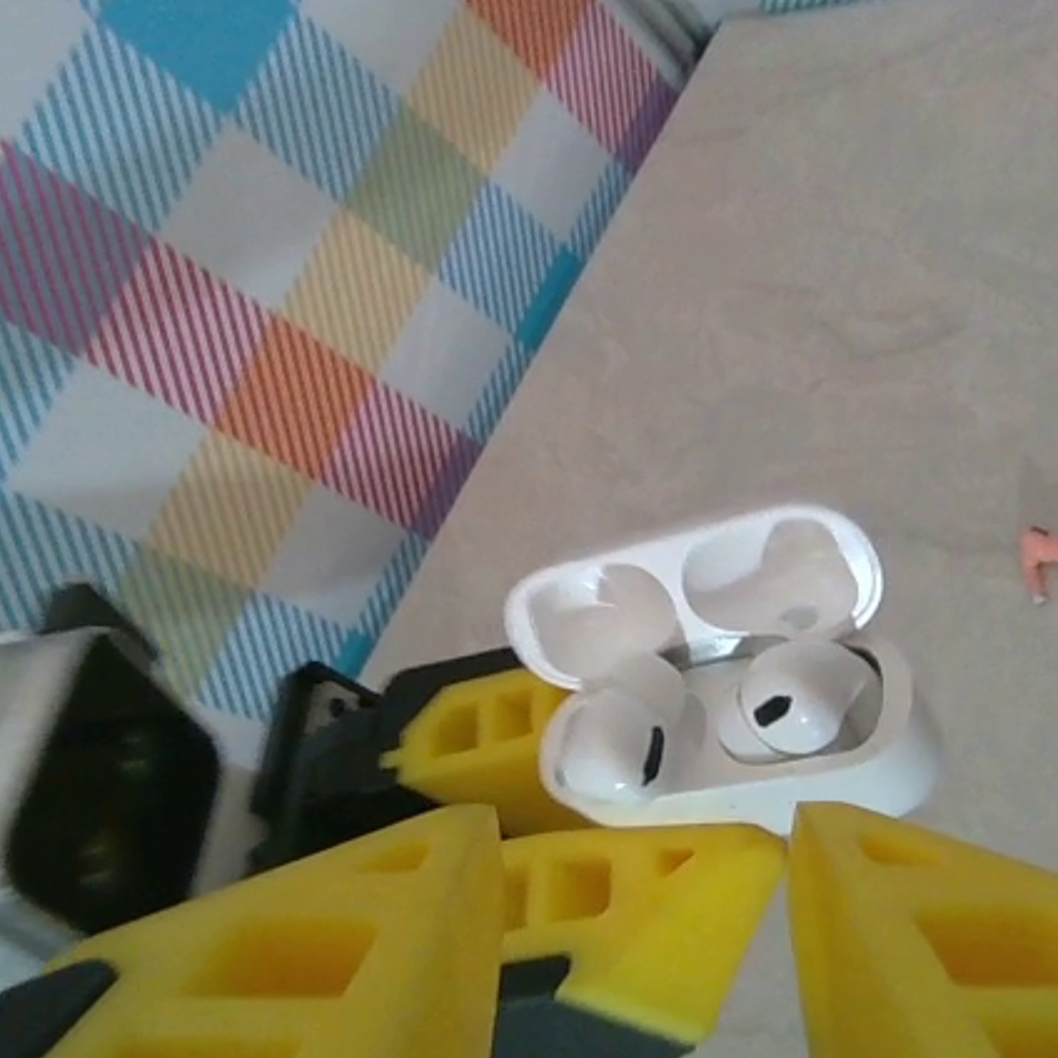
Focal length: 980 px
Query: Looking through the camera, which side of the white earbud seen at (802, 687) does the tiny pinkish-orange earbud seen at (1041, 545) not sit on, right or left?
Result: left
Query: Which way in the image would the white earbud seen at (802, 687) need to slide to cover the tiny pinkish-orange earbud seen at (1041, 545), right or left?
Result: right
